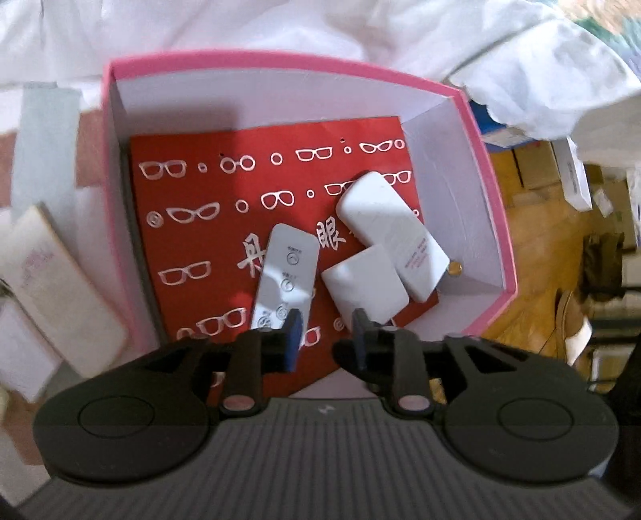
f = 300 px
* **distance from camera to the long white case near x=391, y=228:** 255 mm
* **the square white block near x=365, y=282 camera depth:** 218 mm
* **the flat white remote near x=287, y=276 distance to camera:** 203 mm
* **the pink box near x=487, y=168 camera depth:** 241 mm
